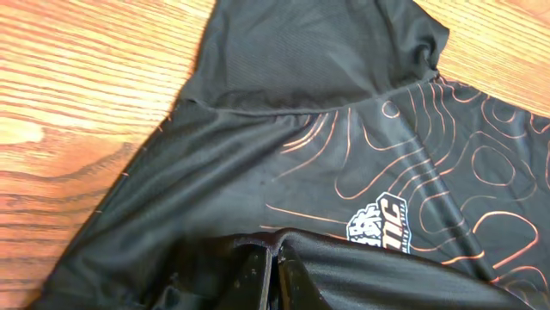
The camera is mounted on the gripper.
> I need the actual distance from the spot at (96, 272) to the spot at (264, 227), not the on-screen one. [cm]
Somewhere around 8.9 cm.
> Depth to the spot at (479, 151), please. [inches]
I'd say 10.4 in.
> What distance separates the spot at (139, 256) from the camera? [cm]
Somewhere near 14.3 cm.
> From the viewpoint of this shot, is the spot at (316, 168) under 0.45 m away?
Yes.
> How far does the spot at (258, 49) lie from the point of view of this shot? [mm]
The camera is 193 mm from the spot at (258, 49).
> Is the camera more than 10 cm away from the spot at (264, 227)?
Yes.
